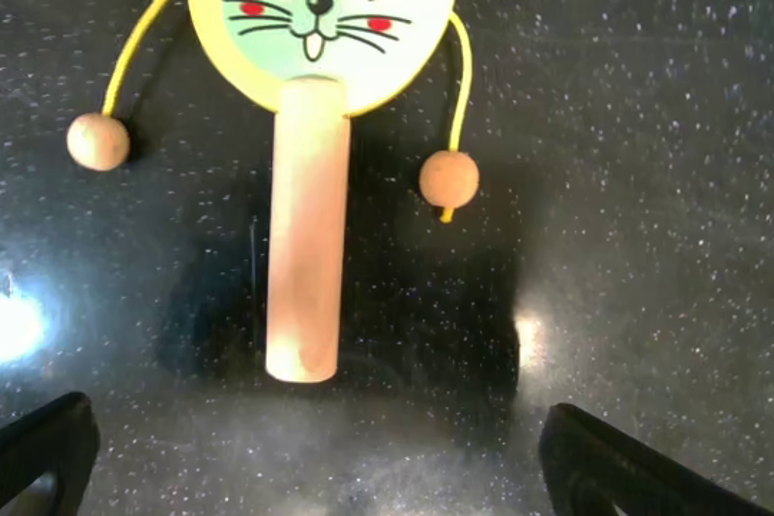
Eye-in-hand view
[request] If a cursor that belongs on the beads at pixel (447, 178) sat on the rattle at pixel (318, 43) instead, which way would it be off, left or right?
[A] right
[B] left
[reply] B
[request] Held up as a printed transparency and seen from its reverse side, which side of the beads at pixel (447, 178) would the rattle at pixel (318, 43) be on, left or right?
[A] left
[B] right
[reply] B
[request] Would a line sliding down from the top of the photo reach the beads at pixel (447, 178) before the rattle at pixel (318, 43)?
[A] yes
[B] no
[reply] B
